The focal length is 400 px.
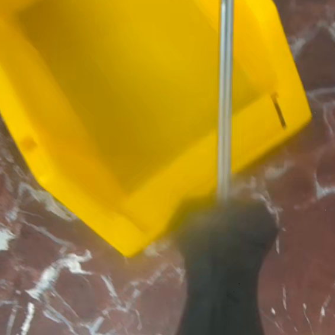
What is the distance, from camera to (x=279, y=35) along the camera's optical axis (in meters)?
0.17

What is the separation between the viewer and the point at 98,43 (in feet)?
0.85

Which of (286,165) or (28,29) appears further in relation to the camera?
(28,29)

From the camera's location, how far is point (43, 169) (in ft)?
0.57

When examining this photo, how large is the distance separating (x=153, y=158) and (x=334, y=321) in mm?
135

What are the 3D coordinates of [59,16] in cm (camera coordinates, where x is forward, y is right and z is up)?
(26.8, -6.9, 9.3)

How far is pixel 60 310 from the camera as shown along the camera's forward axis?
247 mm

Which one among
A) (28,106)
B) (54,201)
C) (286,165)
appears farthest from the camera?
(54,201)

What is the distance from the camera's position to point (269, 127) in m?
0.19

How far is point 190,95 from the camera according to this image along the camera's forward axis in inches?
9.57

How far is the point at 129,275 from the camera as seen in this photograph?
24.1 cm

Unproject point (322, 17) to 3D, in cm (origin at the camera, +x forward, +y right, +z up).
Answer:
(23.7, 9.7, 8.8)

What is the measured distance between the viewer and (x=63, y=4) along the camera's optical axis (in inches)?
10.58

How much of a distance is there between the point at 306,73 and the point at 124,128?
0.382 feet

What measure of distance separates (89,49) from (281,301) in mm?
186

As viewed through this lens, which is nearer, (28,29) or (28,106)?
(28,106)

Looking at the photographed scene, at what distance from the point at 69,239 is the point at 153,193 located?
78 millimetres

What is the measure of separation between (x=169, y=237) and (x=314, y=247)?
85 mm

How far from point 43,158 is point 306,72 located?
158 mm

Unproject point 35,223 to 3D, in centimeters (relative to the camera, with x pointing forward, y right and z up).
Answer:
(25.7, -7.9, -3.1)

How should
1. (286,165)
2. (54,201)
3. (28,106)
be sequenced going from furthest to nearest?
(54,201) > (286,165) > (28,106)

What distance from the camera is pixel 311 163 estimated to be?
22.8 centimetres
